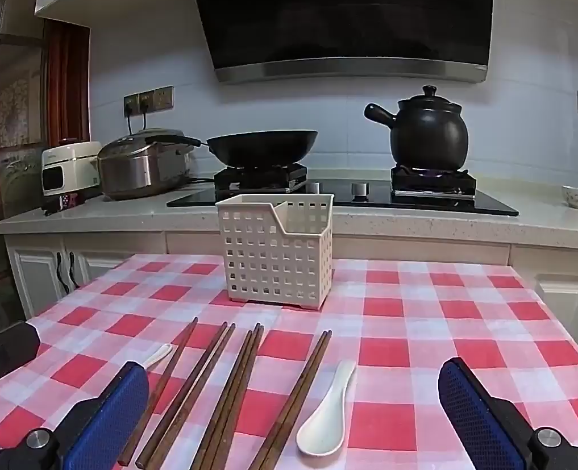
If you measured straight from the spot at (32, 365) to the spot at (101, 383) with a ruler, what would you get? I need it in inches. Round it. Tell me briefly.
Answer: About 5 inches apart.
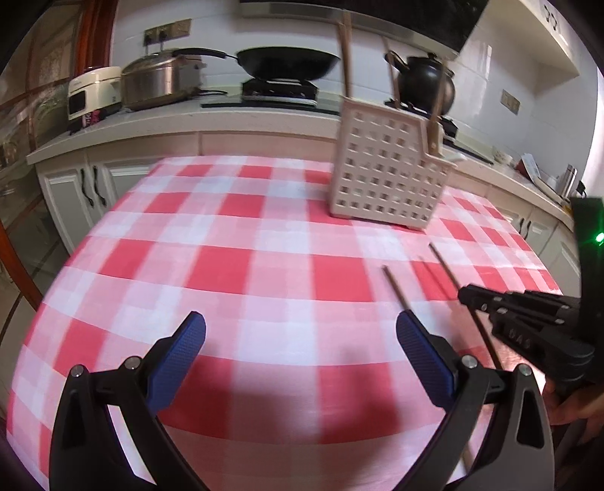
If you measured straight from the spot at (134, 203) to the spot at (163, 164) with a ruler, what would you get? I need it in inches. Round it. Tell me briefly.
Answer: About 6 inches apart.
